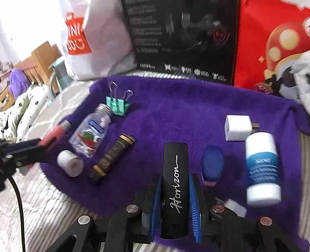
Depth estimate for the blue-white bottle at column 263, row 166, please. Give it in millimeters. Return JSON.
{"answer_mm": 120}
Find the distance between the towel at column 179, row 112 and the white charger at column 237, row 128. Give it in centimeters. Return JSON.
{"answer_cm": 9.3}
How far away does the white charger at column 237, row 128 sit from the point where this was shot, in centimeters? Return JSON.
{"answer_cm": 16.6}
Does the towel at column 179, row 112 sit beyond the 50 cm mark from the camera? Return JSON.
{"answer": false}
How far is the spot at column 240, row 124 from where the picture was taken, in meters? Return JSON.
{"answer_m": 0.167}
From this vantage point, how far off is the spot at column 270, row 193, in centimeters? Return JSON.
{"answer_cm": 10.2}
